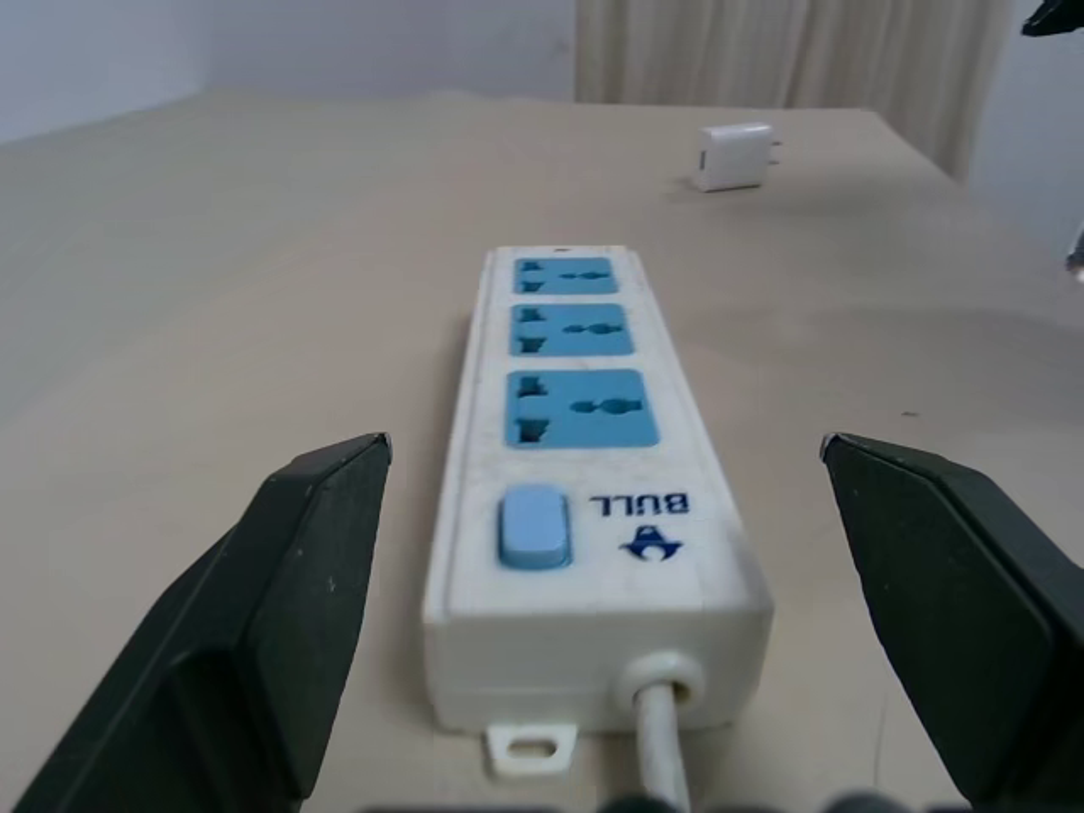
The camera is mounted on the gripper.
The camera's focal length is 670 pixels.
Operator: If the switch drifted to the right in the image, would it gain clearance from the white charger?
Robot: no
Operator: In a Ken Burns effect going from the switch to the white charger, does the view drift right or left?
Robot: right
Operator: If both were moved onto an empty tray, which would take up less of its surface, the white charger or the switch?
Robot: the switch
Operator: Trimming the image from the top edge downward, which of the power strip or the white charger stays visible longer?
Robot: the power strip
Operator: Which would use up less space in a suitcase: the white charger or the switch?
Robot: the switch
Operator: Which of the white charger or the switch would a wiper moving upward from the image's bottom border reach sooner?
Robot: the switch
